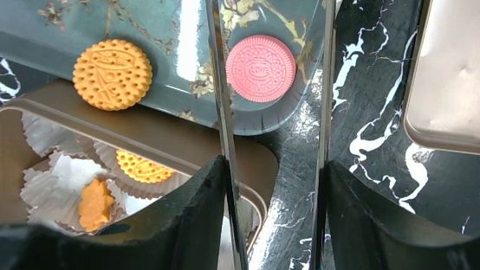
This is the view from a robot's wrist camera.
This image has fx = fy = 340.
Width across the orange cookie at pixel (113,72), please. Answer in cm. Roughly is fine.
5
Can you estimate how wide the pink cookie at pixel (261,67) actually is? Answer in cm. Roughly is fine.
5
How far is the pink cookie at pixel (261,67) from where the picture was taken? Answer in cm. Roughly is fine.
22
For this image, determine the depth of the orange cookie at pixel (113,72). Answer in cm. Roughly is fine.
22
